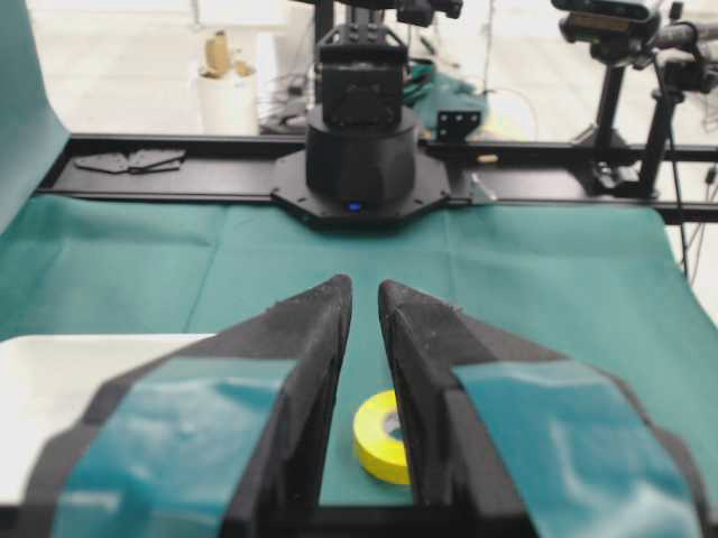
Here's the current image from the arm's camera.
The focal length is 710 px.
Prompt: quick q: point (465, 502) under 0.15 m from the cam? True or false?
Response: true

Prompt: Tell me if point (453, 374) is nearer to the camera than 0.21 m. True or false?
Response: true

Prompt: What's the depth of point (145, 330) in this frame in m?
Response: 0.620

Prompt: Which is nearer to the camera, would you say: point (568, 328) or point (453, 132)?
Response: point (568, 328)

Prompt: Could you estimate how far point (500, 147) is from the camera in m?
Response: 0.958

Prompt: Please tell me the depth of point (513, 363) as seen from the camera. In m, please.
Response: 0.101

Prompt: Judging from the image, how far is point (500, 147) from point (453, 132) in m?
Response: 0.076

